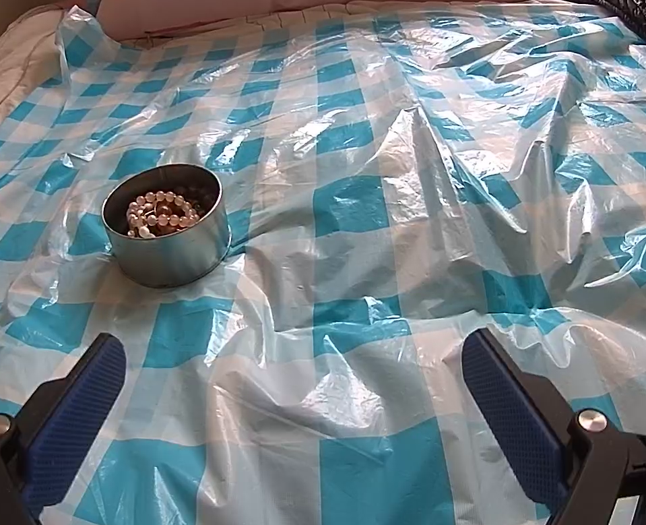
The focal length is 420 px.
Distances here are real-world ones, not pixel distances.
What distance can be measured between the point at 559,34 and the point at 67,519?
0.848 meters

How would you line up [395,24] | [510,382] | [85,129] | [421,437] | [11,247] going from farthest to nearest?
[395,24]
[85,129]
[11,247]
[421,437]
[510,382]

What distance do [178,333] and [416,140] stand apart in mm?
252

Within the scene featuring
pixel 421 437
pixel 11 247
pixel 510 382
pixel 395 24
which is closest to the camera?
pixel 510 382

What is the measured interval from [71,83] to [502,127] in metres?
0.732

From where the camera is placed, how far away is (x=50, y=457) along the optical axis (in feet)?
0.217

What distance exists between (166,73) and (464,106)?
1.839 feet

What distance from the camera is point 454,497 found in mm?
147

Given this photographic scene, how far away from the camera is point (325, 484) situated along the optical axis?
0.535ft

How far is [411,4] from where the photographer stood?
75.0 centimetres

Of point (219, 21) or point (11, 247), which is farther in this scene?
point (219, 21)

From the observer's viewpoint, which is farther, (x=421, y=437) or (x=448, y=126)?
(x=448, y=126)

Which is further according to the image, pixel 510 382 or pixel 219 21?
pixel 219 21

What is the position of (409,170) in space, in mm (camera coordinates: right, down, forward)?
(72, -75, 329)

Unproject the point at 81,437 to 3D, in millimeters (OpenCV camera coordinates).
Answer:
(-57, 44, 82)

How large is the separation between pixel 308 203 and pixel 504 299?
16.6 centimetres

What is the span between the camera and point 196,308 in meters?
0.263

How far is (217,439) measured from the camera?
182mm

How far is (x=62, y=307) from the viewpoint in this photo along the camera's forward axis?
0.886 ft

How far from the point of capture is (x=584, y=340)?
0.655 feet

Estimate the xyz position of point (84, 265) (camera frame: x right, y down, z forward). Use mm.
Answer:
(-197, 6, 304)

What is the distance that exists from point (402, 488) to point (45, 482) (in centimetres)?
13.9

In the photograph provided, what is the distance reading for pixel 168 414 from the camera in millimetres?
203
